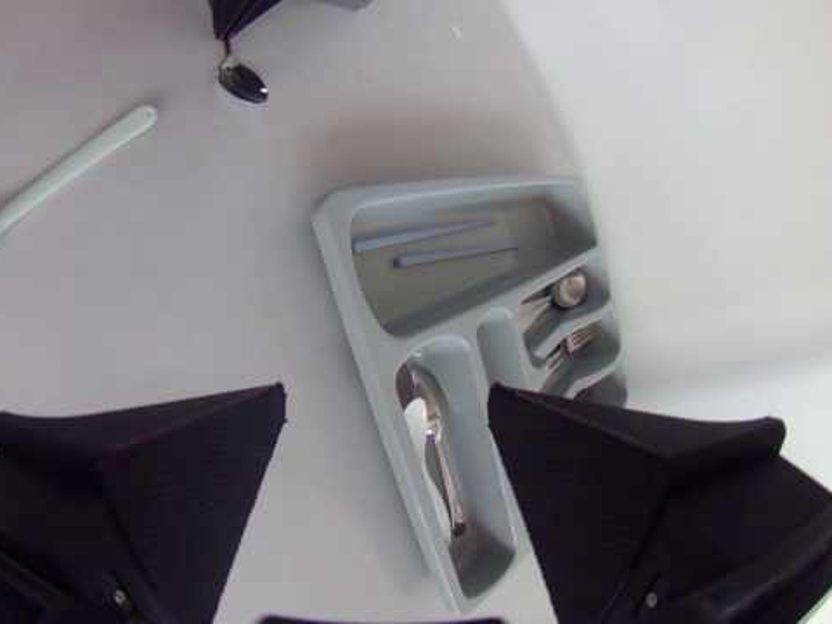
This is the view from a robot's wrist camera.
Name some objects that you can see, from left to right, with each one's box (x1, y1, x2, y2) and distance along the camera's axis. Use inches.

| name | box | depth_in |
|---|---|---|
| gray cutlery tray | [312, 177, 626, 614] | 10.1 |
| metal fork | [546, 322, 598, 371] | 16.6 |

